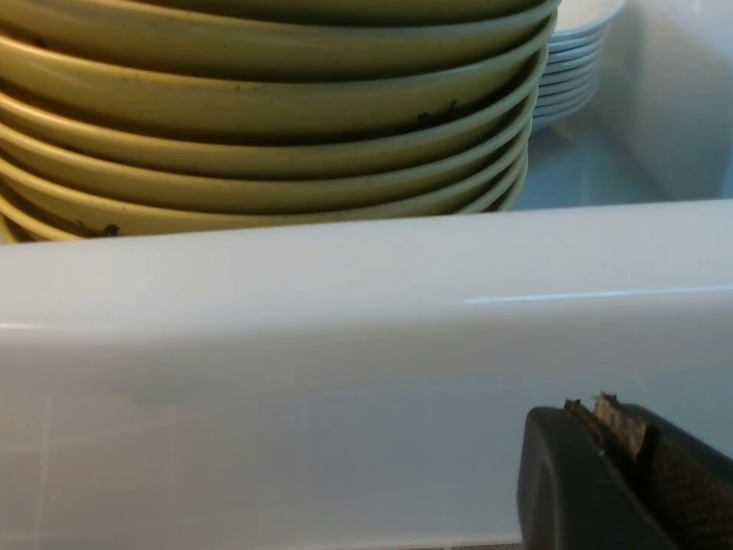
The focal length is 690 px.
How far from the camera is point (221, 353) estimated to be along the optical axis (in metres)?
0.116

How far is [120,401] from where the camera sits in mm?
126

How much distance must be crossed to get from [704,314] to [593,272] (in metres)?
0.019

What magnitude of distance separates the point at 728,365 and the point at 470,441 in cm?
5.2

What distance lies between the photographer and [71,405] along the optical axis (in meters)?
0.127

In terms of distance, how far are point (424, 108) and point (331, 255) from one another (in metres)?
0.075

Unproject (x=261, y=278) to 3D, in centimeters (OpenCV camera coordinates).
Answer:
(-1.9, 0.1, 12.1)

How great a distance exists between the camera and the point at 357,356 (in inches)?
4.66

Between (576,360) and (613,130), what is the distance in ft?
1.235

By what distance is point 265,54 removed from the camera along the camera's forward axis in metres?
0.160

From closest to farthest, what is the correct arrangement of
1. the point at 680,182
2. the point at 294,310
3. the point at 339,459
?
1. the point at 294,310
2. the point at 339,459
3. the point at 680,182

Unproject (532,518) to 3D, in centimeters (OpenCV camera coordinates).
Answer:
(2.6, 3.9, 11.1)

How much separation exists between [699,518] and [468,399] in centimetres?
5.3

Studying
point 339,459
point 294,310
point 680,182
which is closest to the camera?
point 294,310

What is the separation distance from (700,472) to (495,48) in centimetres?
13.0

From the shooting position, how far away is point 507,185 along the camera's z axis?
0.230 metres

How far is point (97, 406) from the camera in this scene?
5.03 inches

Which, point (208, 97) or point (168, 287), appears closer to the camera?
point (168, 287)

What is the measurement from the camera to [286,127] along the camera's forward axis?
0.568ft

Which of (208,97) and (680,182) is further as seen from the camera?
(680,182)

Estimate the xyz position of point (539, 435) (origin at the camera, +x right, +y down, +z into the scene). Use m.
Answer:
(0.027, 0.025, 0.110)

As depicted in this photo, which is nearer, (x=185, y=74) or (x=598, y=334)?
(x=598, y=334)

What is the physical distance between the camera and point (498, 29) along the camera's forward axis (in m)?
0.184
